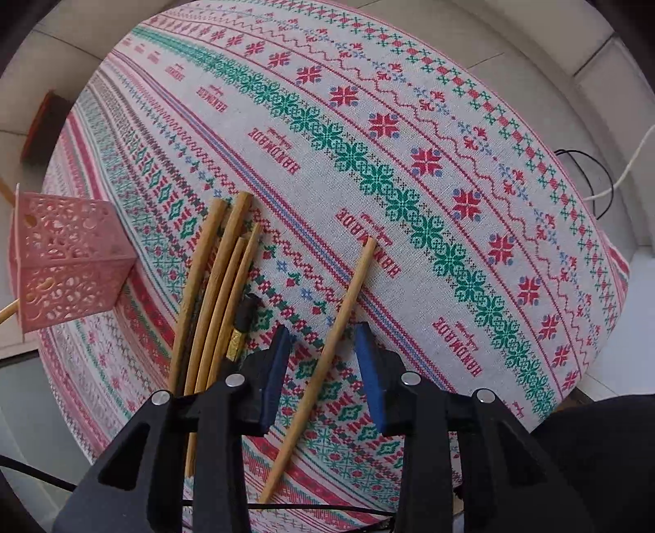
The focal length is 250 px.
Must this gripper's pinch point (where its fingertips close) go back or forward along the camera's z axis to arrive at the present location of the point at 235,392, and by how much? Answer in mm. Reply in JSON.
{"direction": "back", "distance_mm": 58}

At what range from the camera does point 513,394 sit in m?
0.103

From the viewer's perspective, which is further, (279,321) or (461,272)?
(279,321)

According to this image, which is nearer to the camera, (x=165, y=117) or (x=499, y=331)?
(x=499, y=331)

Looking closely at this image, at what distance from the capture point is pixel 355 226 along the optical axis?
11.8cm

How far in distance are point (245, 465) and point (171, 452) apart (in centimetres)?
13.4

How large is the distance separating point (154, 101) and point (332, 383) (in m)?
0.255

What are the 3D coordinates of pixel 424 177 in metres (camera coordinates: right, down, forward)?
(0.049, -0.045, 0.109)

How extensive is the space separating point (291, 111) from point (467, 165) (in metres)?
0.099

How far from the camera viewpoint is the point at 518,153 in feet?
0.311

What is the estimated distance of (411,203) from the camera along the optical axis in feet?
0.365

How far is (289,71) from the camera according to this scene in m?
0.119

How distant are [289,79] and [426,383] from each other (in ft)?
0.554

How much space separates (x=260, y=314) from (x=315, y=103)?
0.120 metres

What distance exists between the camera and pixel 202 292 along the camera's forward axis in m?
0.138

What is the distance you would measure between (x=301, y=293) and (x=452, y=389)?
9.7 cm

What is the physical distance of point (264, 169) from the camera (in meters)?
0.126

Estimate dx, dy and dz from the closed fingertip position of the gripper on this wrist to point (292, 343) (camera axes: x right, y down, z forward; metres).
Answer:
(-0.018, 0.002, 0.000)

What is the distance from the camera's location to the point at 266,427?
0.213 ft

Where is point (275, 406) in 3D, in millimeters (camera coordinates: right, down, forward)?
(-17, 48, 79)

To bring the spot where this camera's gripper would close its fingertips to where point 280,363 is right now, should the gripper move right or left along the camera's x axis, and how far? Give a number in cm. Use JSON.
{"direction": "left", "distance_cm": 1.8}

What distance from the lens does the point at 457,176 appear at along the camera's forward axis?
4.14 inches

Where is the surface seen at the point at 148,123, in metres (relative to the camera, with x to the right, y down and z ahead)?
(-0.145, -0.122, 0.145)

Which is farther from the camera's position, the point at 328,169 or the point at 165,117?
the point at 165,117

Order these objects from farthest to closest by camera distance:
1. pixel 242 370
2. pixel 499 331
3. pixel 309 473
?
pixel 309 473
pixel 499 331
pixel 242 370

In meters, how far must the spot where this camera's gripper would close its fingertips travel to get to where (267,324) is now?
0.032

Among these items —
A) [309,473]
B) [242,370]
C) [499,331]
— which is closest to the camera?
[242,370]
